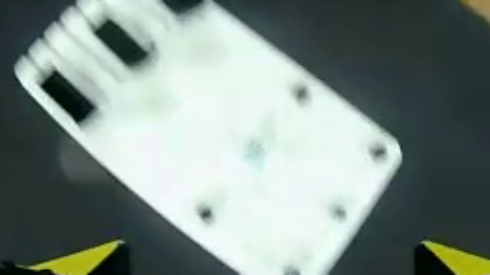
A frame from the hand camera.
(1) Tell me the width of the white pegboard at (227,137) in the real world. I need it in metres.
Solution: ~0.158 meters
(2) Could you estimate how far the white pegboard at (227,137) is from the camera? I need it in metres.
Solution: ~0.300 meters
